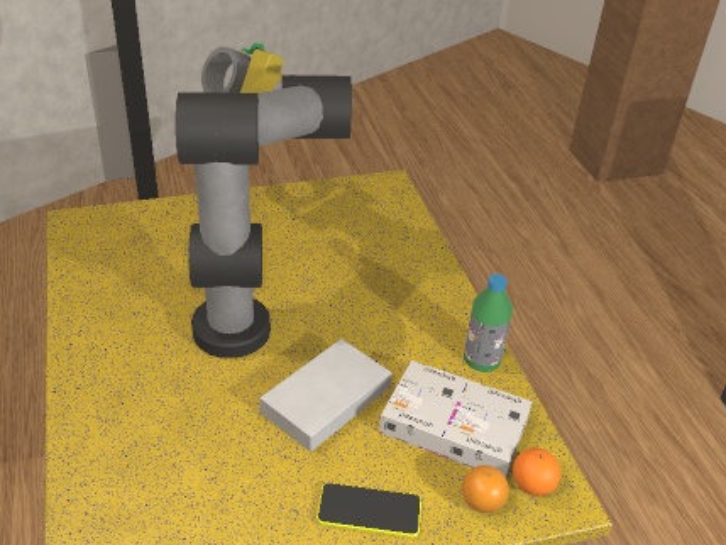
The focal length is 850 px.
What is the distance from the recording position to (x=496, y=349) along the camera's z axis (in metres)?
1.454

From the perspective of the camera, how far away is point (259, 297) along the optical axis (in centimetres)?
160.5

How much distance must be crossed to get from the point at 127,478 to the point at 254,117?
571 millimetres

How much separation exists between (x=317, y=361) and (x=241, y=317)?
154 mm

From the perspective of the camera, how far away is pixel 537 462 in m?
1.259

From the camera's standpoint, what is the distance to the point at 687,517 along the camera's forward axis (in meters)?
2.355

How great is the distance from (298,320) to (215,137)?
1.502ft

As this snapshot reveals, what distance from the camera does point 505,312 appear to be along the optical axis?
55.43 inches

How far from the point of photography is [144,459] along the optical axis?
1.297 m

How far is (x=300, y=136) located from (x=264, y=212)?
1.349 ft

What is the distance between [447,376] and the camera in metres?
1.410

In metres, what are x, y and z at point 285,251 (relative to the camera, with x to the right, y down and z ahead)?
(-0.158, -0.043, 1.717)

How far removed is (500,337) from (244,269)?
0.441 m

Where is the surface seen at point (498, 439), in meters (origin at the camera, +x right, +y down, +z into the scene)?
(0.207, 0.255, 1.313)

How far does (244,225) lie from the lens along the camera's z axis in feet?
4.426

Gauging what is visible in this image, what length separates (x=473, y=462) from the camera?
131.5 centimetres

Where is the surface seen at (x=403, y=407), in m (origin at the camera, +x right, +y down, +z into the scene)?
(0.064, 0.213, 1.353)

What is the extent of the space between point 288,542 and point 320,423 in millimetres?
195
